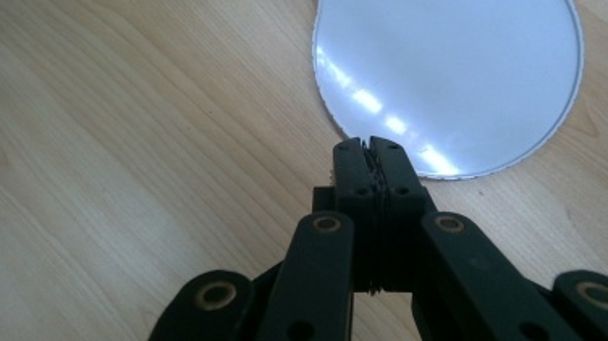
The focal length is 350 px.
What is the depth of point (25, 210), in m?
0.24
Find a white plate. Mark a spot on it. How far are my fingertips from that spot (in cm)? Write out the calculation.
Where the fingertips would meet: at (363, 167), depth ≈ 11.2 cm
White plate: at (448, 42), depth ≈ 22.6 cm
Ahead = object depth - fingertip depth = 22.6 - 11.2 = 11.4 cm
Right of the fingertips ≈ 6.4 cm
Down from the fingertips ≈ -7.3 cm
Straight-line distance = √(ahead² + right² + down²) = √(11.4² + 6.4² + (-7.3)²) = 15.0 cm
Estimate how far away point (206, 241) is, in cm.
22.9
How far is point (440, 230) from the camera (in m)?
0.07
